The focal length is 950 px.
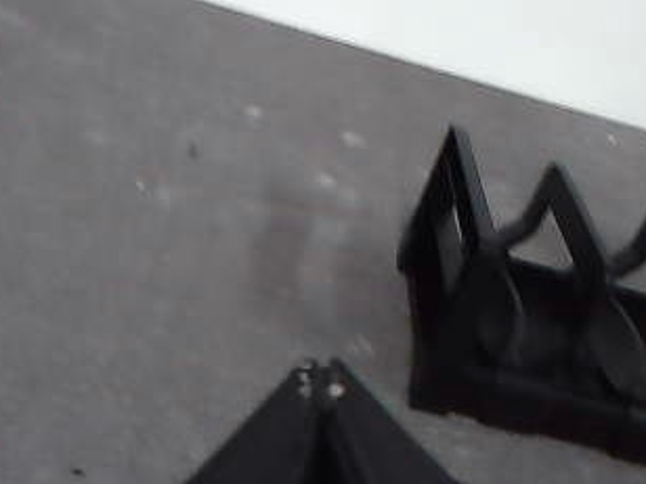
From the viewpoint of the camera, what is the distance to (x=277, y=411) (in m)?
0.112

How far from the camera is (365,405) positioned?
11.4 centimetres

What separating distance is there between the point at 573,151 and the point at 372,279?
295 mm

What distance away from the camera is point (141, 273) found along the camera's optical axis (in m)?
0.407

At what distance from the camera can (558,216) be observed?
1.421 ft

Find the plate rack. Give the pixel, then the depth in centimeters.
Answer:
[619,348], 42.7 centimeters

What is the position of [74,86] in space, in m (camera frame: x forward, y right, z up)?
(0.539, -0.141, 0.088)

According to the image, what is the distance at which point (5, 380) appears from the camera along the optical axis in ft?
1.084

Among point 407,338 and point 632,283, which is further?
point 632,283

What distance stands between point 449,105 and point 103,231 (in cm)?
34.7

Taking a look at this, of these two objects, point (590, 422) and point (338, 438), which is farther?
point (590, 422)

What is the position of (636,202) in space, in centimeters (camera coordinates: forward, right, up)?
(64.6, 21.2, 2.7)

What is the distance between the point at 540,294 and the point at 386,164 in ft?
0.463

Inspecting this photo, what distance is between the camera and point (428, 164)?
1.945 ft

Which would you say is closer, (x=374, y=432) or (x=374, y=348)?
(x=374, y=432)

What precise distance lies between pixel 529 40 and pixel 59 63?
0.378 m

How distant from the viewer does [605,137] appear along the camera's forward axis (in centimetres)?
74.0

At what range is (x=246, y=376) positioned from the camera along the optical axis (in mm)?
370
